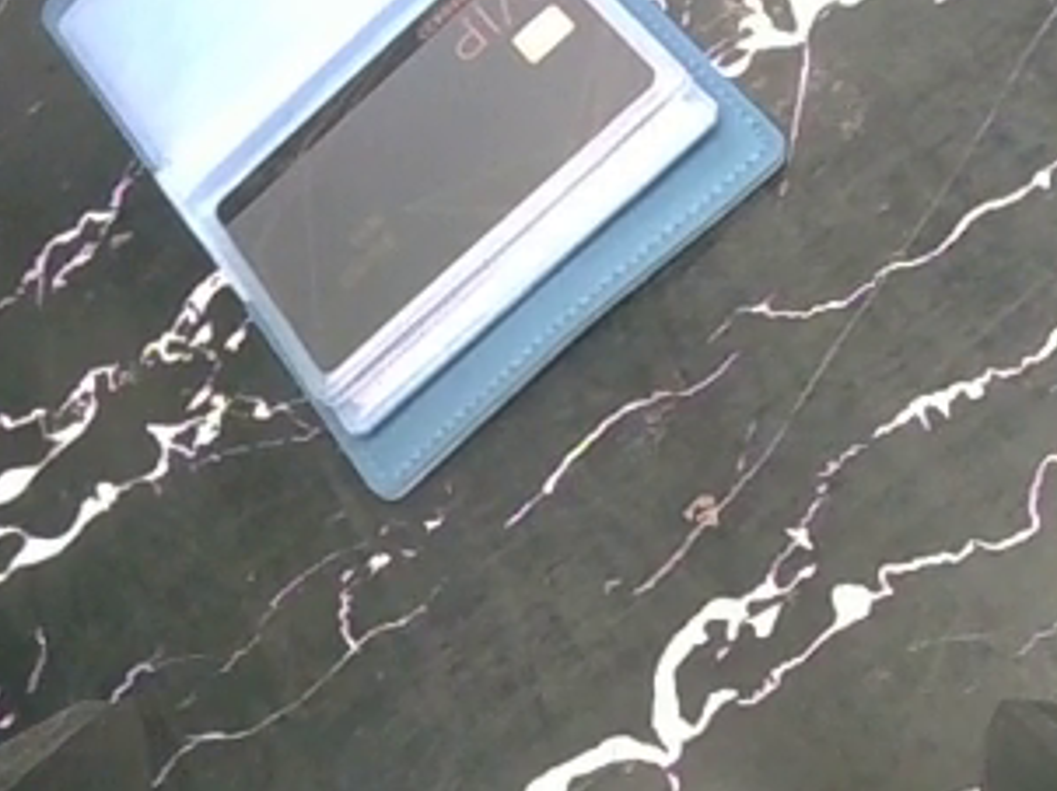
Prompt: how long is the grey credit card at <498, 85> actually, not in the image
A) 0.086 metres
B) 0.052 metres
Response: A

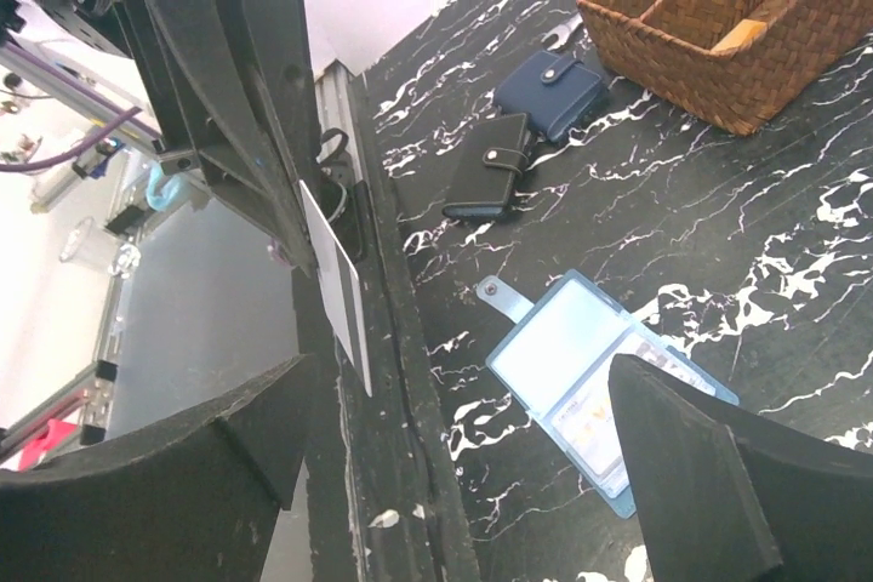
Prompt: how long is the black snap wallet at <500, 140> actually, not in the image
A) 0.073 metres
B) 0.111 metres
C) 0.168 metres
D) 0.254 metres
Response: B

